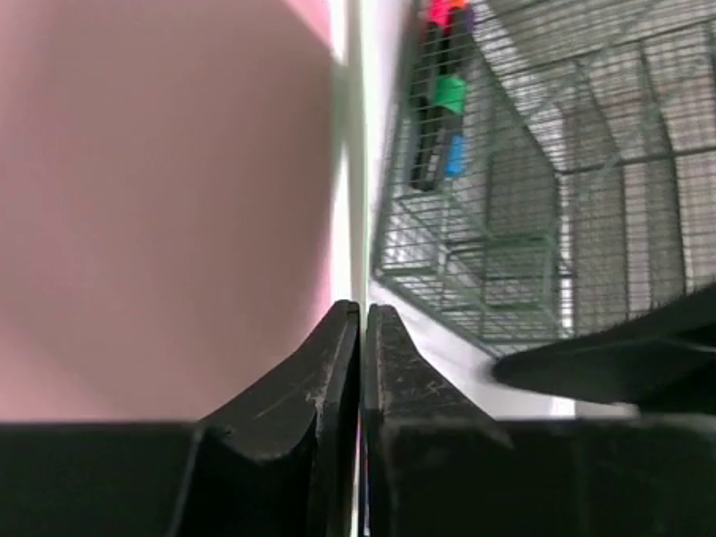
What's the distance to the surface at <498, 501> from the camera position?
Around 1.2 inches.
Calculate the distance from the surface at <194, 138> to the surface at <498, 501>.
Close to 11.5 inches.
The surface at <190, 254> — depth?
The depth is 11.5 inches.
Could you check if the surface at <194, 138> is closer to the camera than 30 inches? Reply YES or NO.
YES
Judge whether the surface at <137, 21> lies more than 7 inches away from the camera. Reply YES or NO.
YES
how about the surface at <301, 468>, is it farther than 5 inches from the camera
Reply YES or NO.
NO
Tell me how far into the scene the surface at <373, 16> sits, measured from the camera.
About 18.0 inches from the camera.
